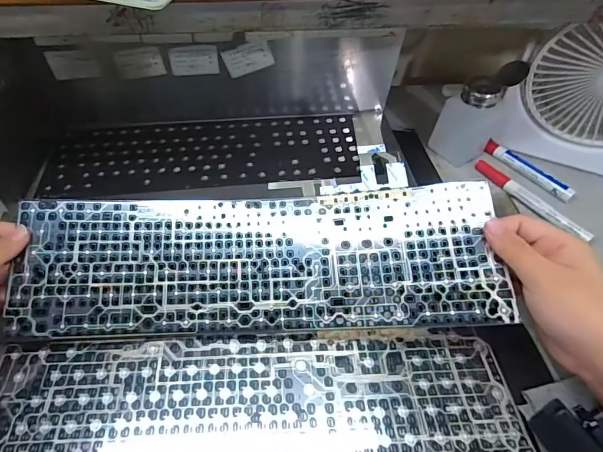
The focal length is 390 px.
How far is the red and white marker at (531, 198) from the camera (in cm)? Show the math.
Opposite edges: (475, 163), (589, 242)
Physical size across the line of sight ~ 16.0 cm
Size in the image = sqrt((589 - 475)**2 + (242 - 163)**2) = 139 px
Depth = focal length * physical size / size in the image = 390 * 16.0 / 139 = 44.9 cm
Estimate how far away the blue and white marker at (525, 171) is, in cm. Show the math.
Opposite edges: (486, 143), (572, 197)
Physical size across the line of sight ~ 12.5 cm
Size in the image = sqrt((572 - 486)**2 + (197 - 143)**2) = 102 px
Depth = focal length * physical size / size in the image = 390 * 12.5 / 102 = 47.8 cm
